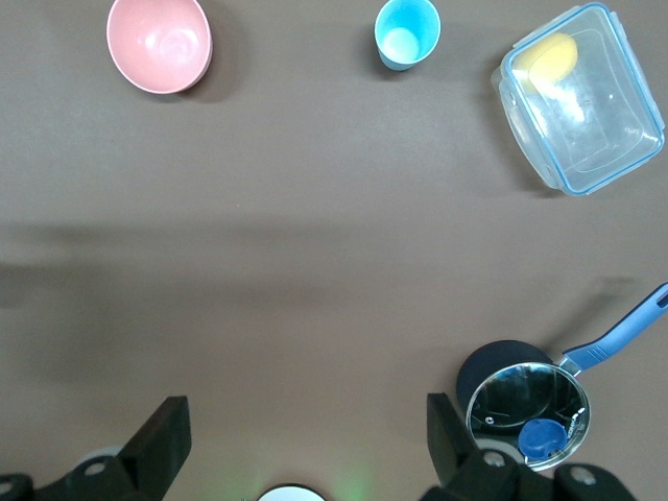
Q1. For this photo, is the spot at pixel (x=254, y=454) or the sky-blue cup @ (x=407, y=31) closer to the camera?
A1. sky-blue cup @ (x=407, y=31)

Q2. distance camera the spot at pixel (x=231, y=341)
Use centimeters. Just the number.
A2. 64.8

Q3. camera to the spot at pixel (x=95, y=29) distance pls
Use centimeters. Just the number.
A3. 56.2

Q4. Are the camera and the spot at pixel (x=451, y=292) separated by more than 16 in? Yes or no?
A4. Yes

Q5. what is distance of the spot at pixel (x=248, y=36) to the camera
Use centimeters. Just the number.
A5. 55.5

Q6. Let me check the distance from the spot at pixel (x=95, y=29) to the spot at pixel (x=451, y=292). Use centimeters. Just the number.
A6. 63.9

